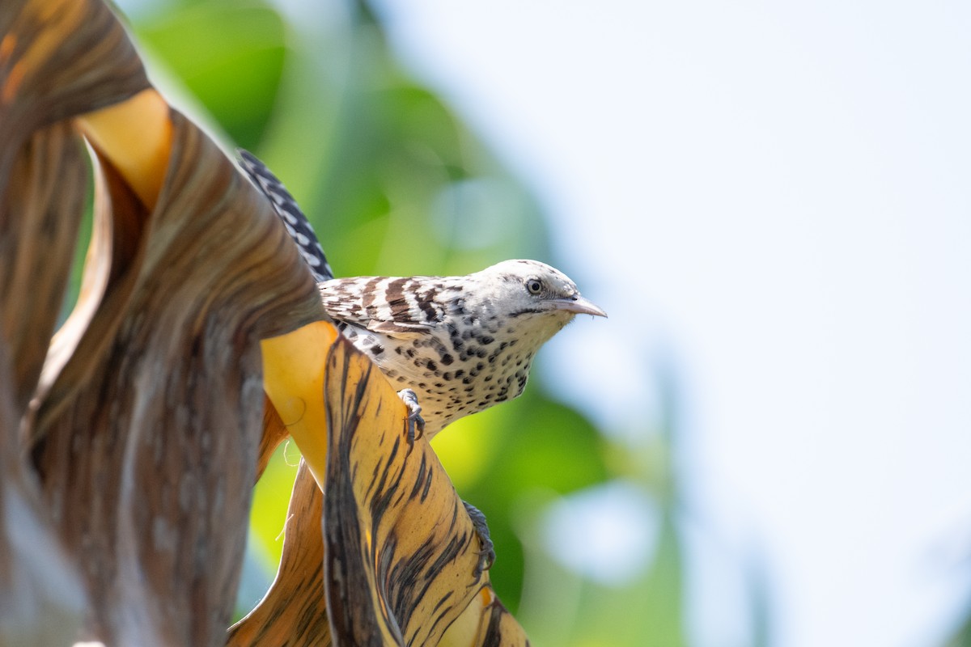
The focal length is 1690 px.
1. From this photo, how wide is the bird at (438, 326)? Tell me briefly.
Probably around 2.5 in.
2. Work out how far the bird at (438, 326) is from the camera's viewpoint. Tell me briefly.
Depth: 20.4 in.
